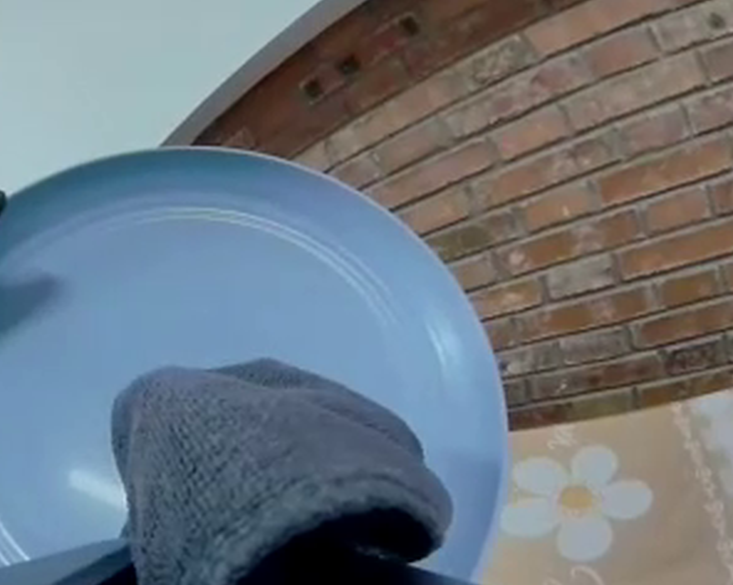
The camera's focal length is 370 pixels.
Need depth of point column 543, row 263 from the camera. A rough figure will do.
69 centimetres
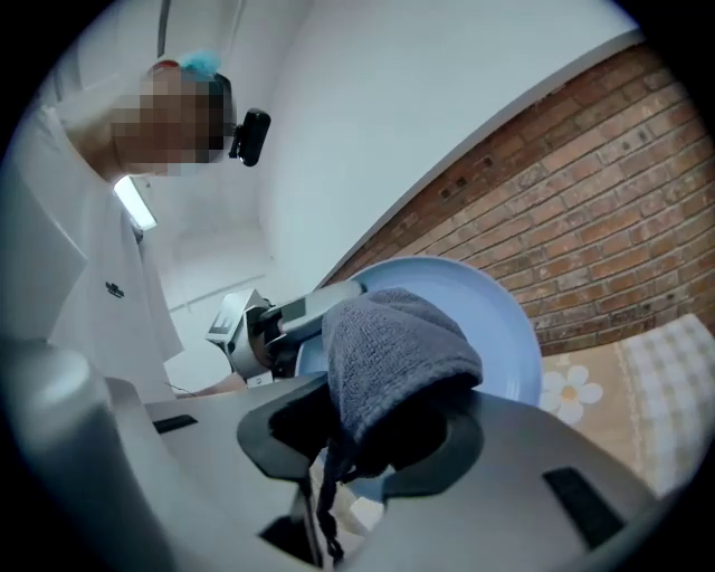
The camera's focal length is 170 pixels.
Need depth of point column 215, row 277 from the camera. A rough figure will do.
250 centimetres
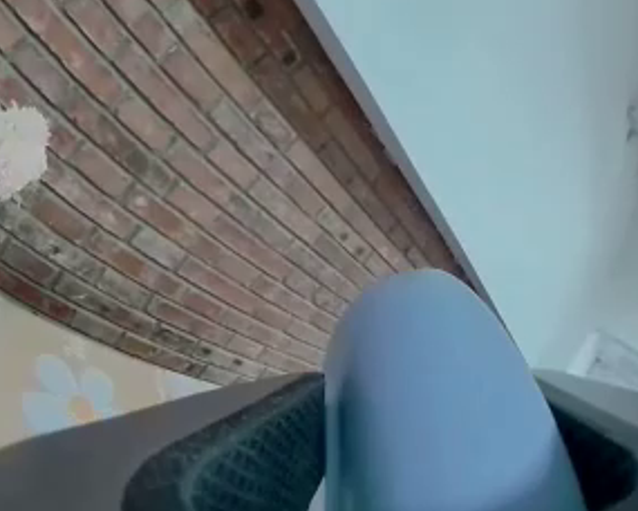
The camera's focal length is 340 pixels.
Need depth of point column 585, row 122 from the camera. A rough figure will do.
114 centimetres
